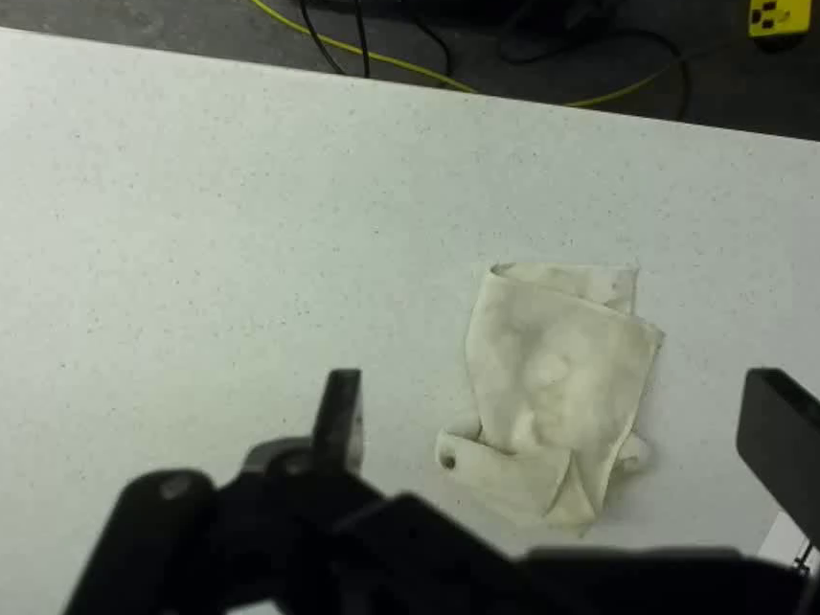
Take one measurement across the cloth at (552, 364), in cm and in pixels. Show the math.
True size ≈ 22.0 cm
Opposite edges: (533, 524), (564, 266)
Size in pixels = √((564 − 533)² + (524 − 266)²) = 260 px
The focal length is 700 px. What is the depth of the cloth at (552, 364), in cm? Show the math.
Depth = focal length × true size ÷ size in pixels = 700 × 22.0 ÷ 260 = 59.2 cm
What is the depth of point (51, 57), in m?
0.528
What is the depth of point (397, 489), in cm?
58.7
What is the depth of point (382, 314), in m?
0.562
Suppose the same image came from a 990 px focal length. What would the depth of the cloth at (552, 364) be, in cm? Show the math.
Depth = focal length × true size ÷ size in pixels = 990 × 22.0 ÷ 260 = 83.8 cm
